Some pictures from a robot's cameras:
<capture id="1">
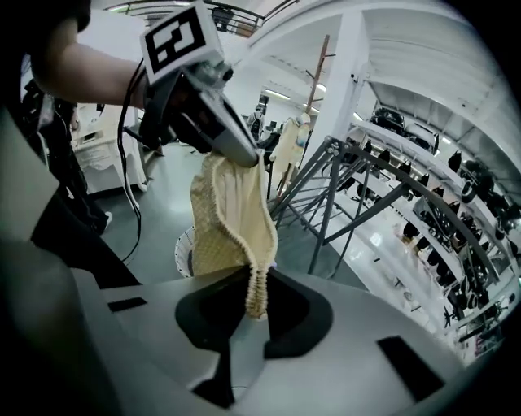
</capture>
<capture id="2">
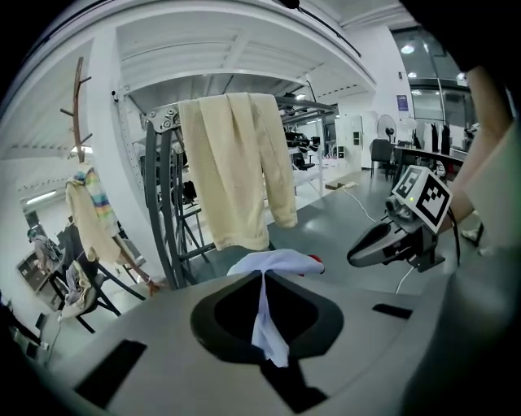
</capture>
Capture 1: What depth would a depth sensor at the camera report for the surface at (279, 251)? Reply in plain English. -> The range from the camera to the surface at (279, 251) is 40.6 inches.
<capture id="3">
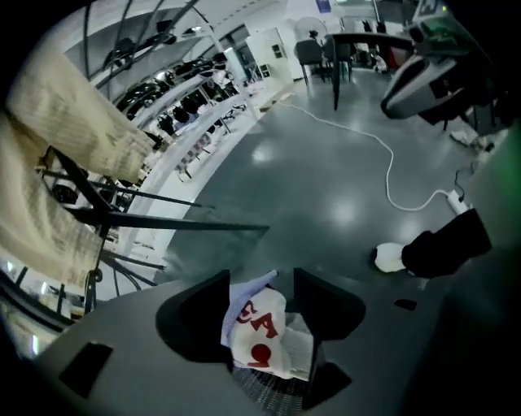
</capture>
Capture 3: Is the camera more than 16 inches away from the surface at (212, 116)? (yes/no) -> Yes.
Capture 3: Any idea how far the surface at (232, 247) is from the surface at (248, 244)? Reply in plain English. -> The vector from the surface at (232, 247) to the surface at (248, 244) has a length of 3.8 inches.
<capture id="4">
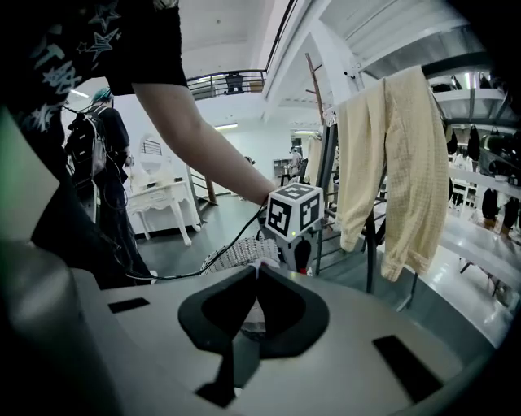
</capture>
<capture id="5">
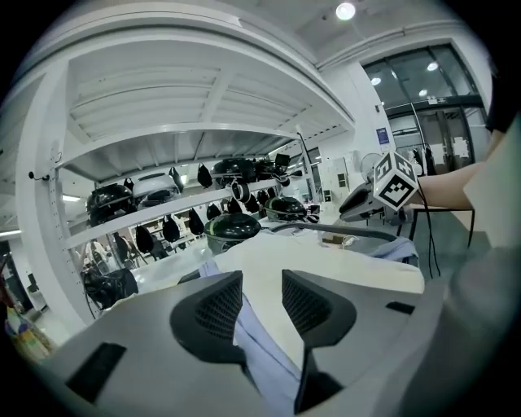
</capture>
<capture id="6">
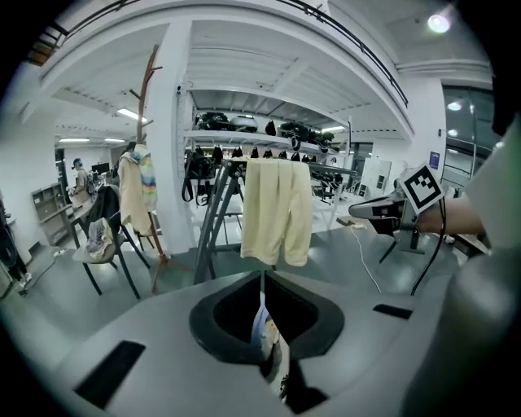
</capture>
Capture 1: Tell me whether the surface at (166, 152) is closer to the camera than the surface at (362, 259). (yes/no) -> No.
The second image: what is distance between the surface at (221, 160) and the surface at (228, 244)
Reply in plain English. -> The surface at (221, 160) and the surface at (228, 244) are 8.4 inches apart.
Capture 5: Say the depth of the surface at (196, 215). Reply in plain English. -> The distance from the camera to the surface at (196, 215) is 45.3 inches.
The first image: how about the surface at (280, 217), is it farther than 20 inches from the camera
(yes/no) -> Yes.
